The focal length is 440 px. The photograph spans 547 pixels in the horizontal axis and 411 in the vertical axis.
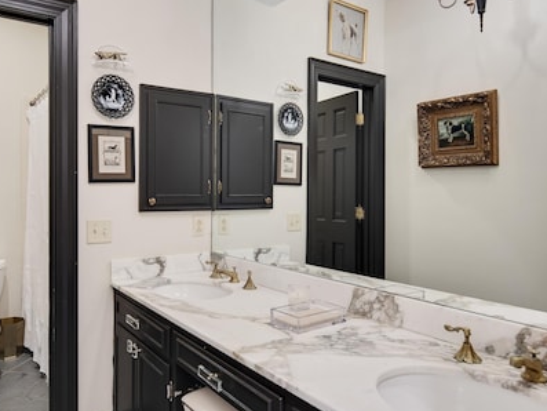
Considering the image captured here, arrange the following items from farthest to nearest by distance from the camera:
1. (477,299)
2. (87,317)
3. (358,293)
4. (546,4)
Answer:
1. (87,317)
2. (358,293)
3. (477,299)
4. (546,4)

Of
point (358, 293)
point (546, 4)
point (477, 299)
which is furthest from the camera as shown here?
point (358, 293)

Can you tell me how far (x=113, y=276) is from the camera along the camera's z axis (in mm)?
2263

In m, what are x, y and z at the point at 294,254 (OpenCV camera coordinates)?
(0.09, 0.23, 2.14)

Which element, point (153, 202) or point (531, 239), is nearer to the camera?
point (531, 239)

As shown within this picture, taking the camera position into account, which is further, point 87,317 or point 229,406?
point 87,317

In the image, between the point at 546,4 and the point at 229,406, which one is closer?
the point at 546,4

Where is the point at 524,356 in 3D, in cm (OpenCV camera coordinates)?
(66, 40, 123)

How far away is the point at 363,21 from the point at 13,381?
3.04 metres

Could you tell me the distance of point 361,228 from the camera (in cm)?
176

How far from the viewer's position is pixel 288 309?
63.0 inches

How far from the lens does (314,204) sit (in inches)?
78.3

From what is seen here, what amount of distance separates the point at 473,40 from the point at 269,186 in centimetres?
123

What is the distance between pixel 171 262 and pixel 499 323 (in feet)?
5.50

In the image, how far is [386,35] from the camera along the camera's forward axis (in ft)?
5.19

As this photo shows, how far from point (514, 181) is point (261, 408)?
95 centimetres

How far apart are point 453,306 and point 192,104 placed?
5.71ft

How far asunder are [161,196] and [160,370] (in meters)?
0.96

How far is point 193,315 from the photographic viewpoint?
66.2 inches

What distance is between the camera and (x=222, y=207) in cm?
258

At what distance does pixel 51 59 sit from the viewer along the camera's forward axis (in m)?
2.06

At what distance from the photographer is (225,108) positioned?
99.7 inches

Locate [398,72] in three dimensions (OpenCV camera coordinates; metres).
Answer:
(0.43, -0.47, 1.55)
